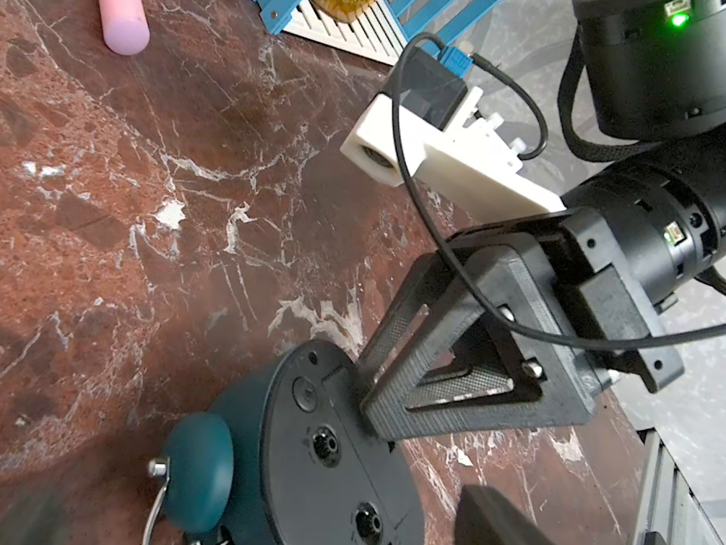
Please tell me the depth of the point at (681, 160) as seen from the camera. Answer in cm.
Around 23.1 cm
Is the point at (241, 37) more distant from the camera than 80 cm? Return a boolean.
False
How far do you reckon the point at (569, 405) is from the point at (326, 89) in cm?
Around 34.0 cm
camera to the point at (45, 377) distance pls
Answer in cm.
Around 16.0 cm
From the camera, how far is the point at (569, 405) in cm?
Around 20.0 cm
Depth-wise, which is further back, the point at (1, 43) or the point at (326, 89)?
The point at (326, 89)
